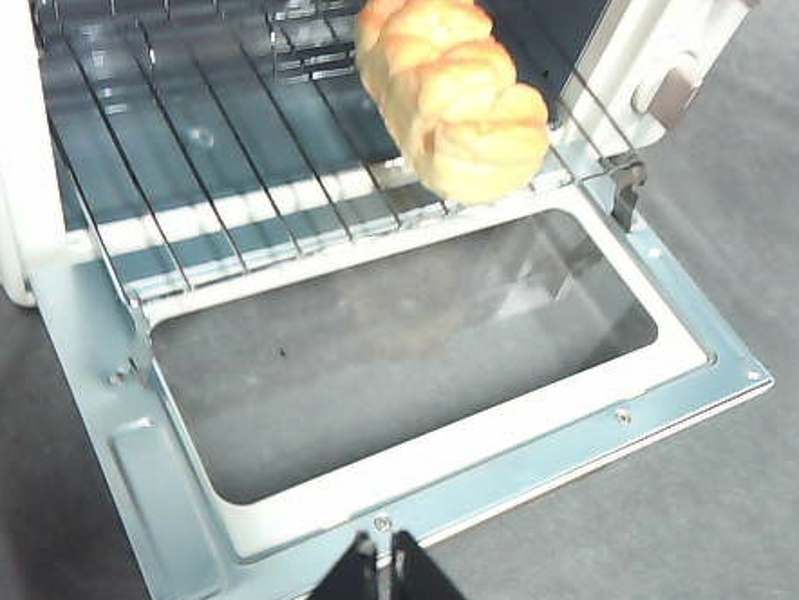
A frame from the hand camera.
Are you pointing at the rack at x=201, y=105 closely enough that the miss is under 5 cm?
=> no
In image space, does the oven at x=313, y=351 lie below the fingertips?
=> no
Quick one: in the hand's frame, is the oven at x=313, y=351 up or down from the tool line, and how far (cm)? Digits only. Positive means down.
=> 5.9
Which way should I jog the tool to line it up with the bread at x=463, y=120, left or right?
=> right
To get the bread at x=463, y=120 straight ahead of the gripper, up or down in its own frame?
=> up
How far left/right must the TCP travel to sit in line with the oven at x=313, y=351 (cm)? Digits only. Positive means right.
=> -3.4
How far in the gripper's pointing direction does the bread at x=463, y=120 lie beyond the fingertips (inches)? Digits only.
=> 9.2
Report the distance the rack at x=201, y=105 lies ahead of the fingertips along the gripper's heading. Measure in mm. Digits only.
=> 332
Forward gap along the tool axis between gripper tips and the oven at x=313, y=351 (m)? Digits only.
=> 0.247
